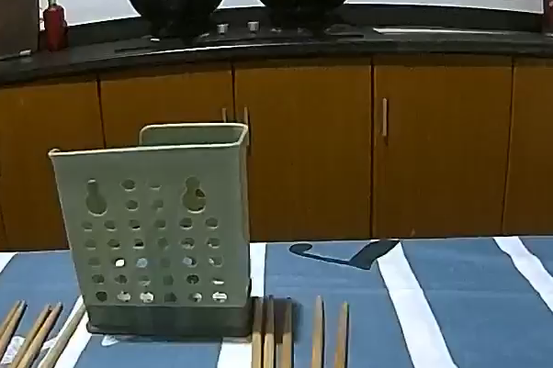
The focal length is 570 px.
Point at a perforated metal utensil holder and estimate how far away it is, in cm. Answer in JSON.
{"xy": [152, 214], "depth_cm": 37.2}
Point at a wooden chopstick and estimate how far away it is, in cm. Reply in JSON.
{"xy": [341, 342], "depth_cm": 39.6}
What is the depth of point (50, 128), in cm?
150.3
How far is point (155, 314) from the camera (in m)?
0.408
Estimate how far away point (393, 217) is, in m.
1.670
